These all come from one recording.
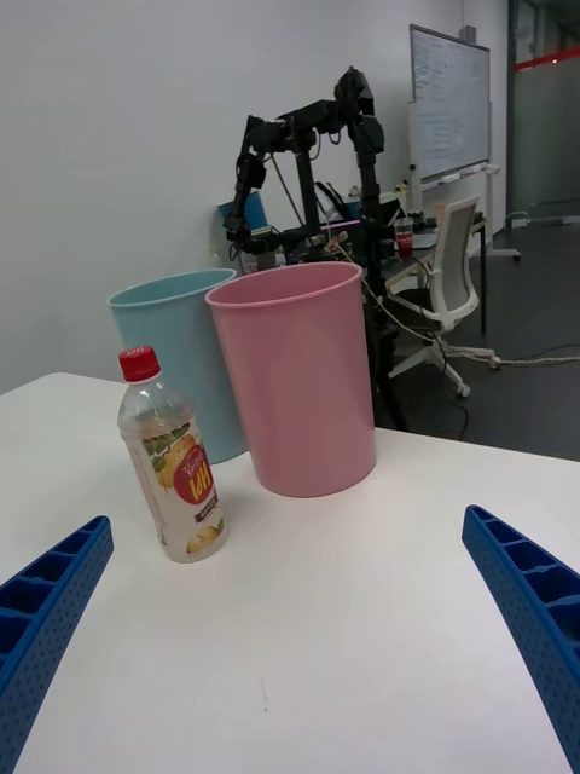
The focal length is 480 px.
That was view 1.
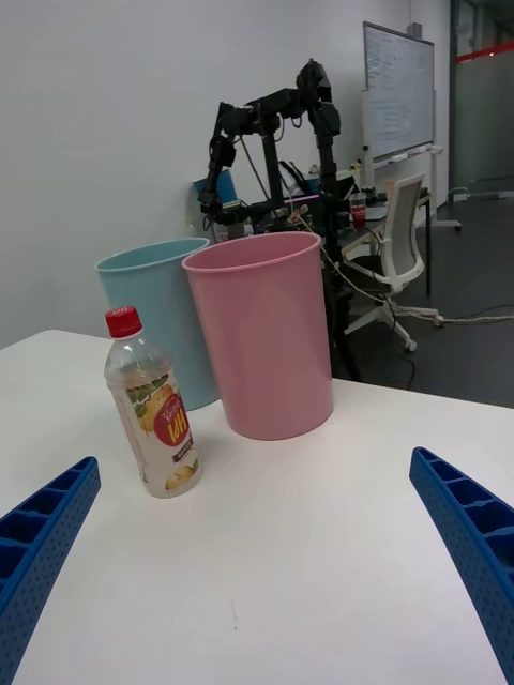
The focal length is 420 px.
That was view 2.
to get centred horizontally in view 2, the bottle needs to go right.
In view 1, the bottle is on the left.
